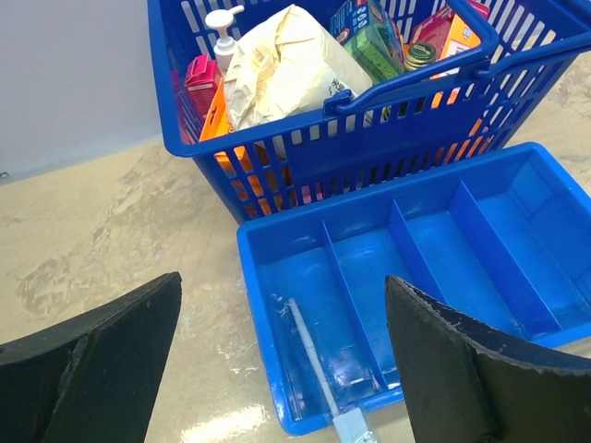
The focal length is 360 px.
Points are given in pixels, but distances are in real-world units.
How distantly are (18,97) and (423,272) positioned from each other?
56.2cm

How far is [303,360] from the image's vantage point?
372mm

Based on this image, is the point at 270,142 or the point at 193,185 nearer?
the point at 270,142

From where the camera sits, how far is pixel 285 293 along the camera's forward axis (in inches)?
16.19

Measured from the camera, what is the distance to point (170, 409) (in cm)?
36.1

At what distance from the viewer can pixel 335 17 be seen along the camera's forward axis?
0.474 metres

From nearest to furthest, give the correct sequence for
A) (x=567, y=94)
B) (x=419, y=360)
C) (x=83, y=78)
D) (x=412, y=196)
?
(x=419, y=360), (x=412, y=196), (x=83, y=78), (x=567, y=94)

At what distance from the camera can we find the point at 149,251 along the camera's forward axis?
461 mm

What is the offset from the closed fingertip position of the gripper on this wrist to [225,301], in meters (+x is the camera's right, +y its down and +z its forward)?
(-0.080, 0.065, 0.269)

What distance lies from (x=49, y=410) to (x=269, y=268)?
359mm

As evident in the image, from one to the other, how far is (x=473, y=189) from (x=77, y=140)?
57.4cm

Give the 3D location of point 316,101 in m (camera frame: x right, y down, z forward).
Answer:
(0.012, -0.098, 0.284)

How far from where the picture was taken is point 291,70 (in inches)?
11.14

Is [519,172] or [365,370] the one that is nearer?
[365,370]

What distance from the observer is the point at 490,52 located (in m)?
0.272

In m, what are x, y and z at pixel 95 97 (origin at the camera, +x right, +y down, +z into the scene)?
(-0.295, -0.182, 0.510)

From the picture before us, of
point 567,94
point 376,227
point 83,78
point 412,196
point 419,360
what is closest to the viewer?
point 419,360

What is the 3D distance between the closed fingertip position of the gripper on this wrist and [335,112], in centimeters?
17.4

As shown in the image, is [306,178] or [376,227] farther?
[376,227]

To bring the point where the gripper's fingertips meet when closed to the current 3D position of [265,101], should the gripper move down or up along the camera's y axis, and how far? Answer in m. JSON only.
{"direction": "up", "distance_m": 0.123}

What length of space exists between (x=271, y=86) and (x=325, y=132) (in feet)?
0.197

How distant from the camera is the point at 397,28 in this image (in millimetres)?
527

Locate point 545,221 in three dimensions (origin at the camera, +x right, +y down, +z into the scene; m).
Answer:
(0.278, -0.003, 0.406)

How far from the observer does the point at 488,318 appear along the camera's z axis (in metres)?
0.378

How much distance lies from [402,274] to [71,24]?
1.625 ft

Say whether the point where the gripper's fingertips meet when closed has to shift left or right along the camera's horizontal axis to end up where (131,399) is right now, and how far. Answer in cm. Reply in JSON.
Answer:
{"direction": "left", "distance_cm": 4.1}

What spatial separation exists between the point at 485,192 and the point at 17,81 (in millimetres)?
615
